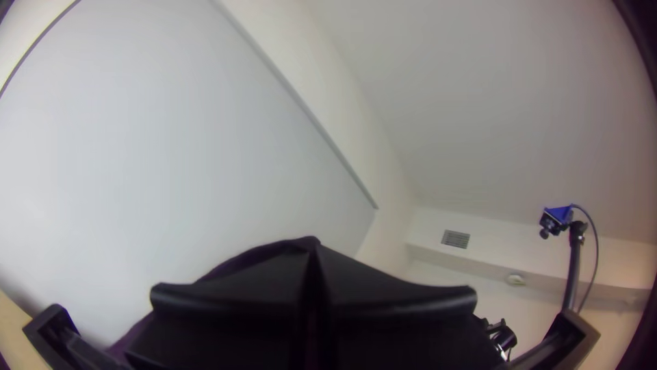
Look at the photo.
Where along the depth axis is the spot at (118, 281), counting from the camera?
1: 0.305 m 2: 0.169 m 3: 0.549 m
3
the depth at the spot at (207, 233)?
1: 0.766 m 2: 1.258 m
1
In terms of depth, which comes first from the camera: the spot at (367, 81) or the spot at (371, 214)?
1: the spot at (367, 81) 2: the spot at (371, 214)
1
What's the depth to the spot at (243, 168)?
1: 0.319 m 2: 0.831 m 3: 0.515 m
2
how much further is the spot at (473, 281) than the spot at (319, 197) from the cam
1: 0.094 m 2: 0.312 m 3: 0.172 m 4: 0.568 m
4
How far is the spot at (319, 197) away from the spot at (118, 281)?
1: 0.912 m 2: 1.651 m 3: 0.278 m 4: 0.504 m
1
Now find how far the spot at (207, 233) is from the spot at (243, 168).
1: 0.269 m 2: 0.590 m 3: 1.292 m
1
